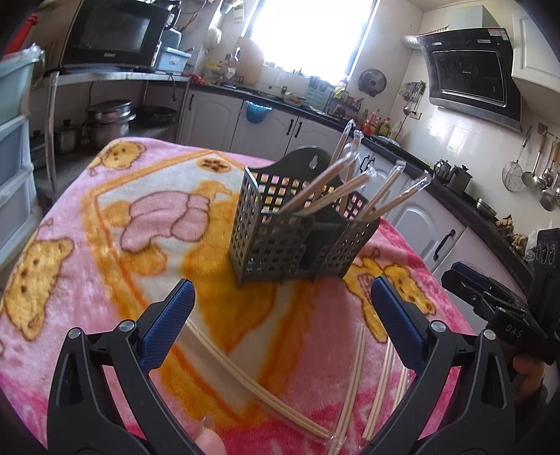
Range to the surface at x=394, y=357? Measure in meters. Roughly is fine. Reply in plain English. Its depth is about 0.21 m.
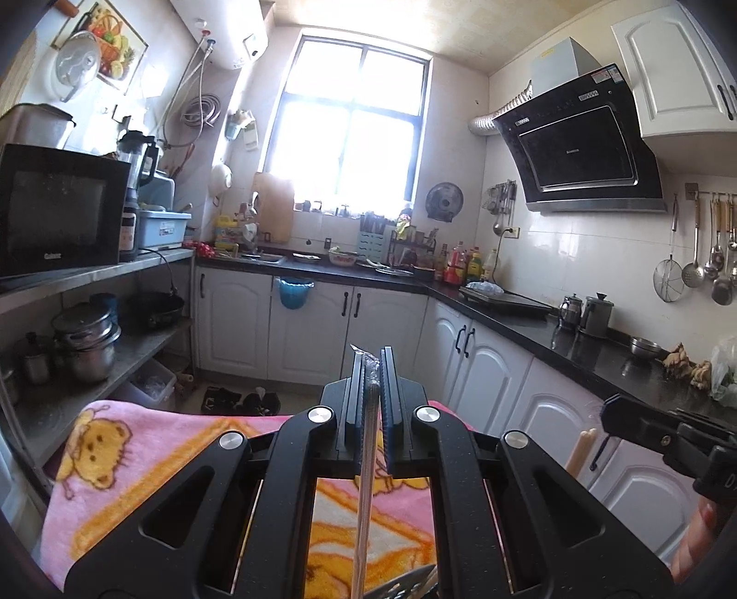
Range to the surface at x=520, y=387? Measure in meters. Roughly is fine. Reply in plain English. Its depth is about 0.76 m.
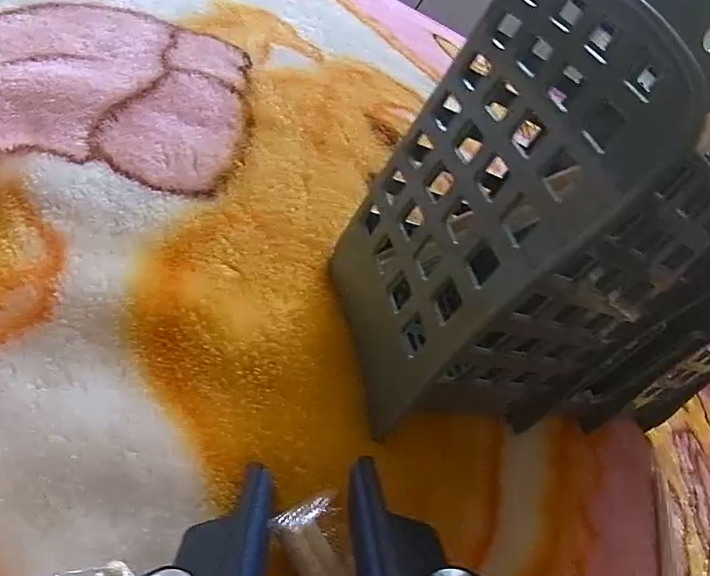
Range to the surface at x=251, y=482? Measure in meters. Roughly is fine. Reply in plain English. Its depth is about 0.10 m.
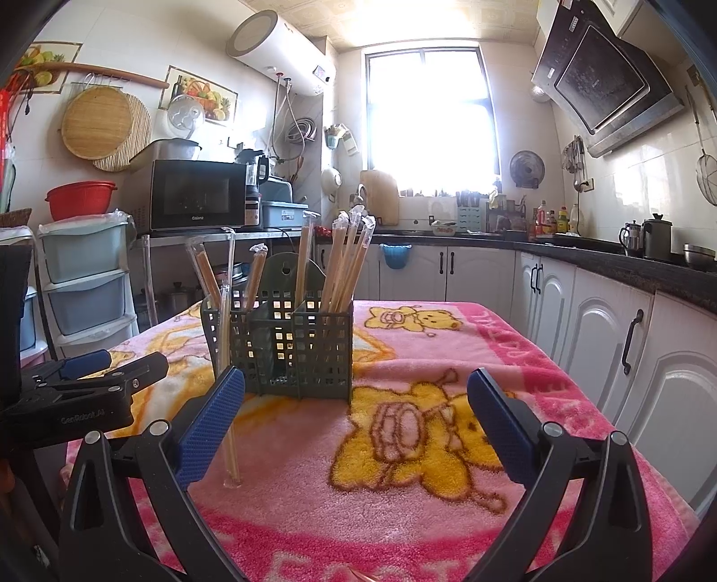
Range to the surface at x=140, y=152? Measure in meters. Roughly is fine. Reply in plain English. Its depth is about 0.73 m.
